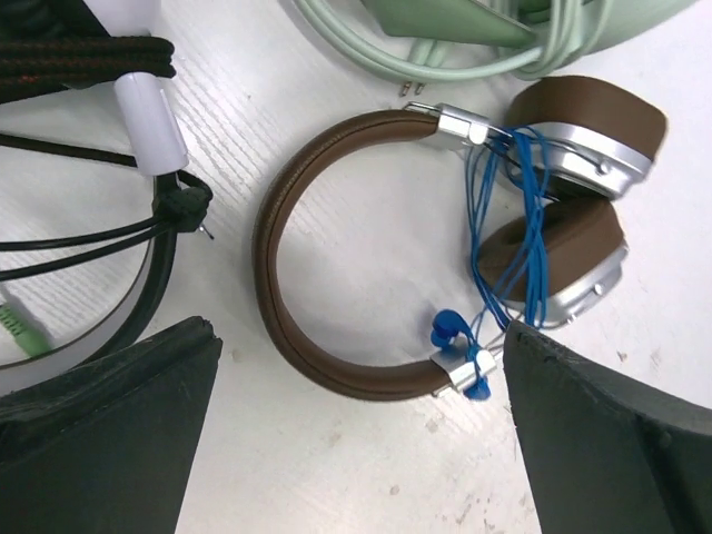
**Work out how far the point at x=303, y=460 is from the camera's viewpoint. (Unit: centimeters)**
27.5 cm

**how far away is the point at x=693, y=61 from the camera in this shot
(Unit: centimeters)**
33.3 cm

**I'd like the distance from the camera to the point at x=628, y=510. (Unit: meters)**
0.071 m

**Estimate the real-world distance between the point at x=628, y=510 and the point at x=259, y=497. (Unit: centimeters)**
23.8 cm

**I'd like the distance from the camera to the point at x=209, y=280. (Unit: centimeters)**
24.1 cm

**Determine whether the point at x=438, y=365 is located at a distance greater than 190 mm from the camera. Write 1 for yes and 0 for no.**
1

